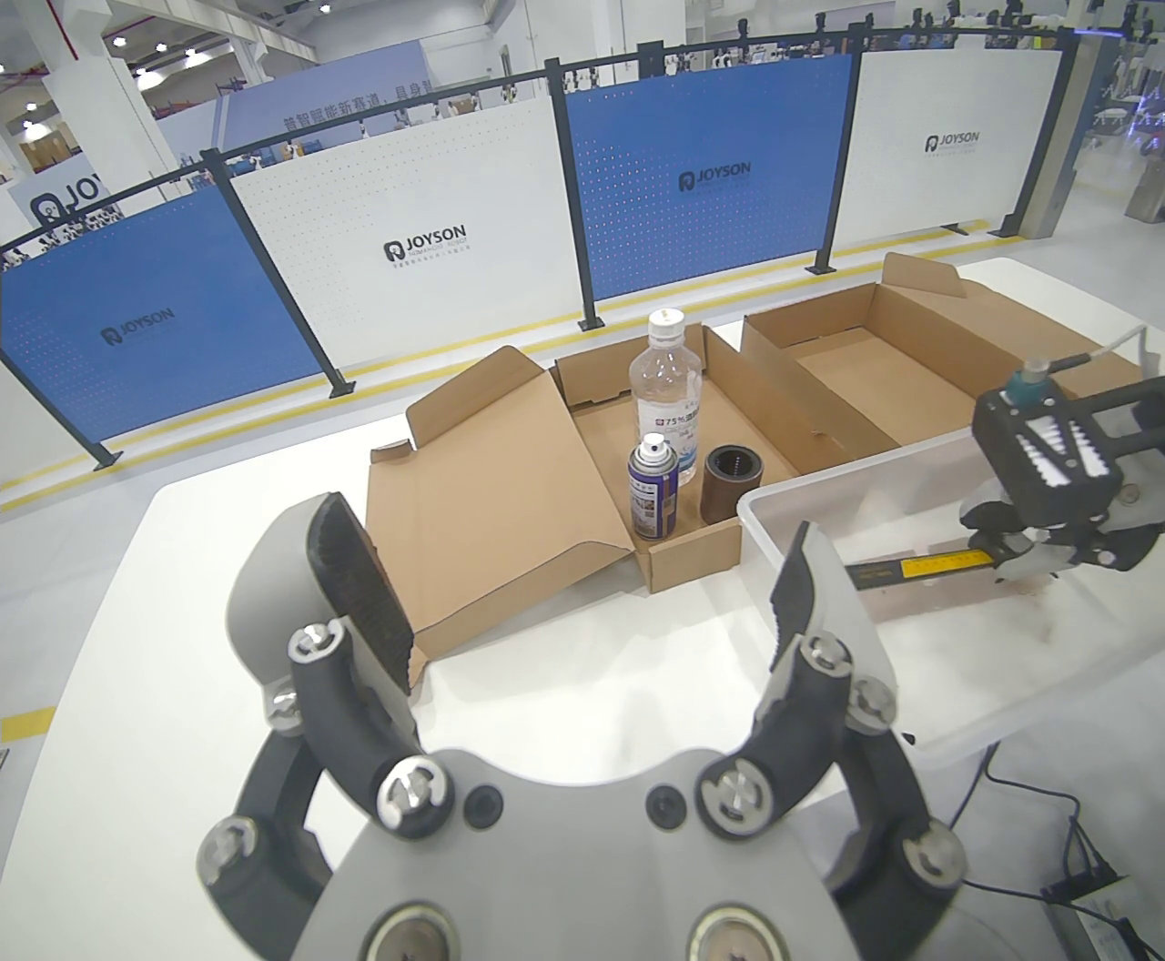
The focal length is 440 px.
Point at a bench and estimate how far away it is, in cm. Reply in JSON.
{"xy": [183, 637], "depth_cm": 44.0}
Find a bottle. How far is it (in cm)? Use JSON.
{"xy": [667, 381], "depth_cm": 38.1}
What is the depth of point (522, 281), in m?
2.357
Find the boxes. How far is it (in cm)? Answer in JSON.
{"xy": [493, 492], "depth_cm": 46.6}
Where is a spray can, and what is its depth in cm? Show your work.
Location: (653, 489)
Edges: (629, 489), (678, 485)
Size in pixels = √((678 - 629)² + (489 - 485)²) = 49 px
Actual size ≈ 4.3 cm
Depth = focal length × actual size / size in pixels = 440 × 4.3 / 49 = 38.6 cm
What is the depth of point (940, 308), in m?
0.544
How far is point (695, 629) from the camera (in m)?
0.369
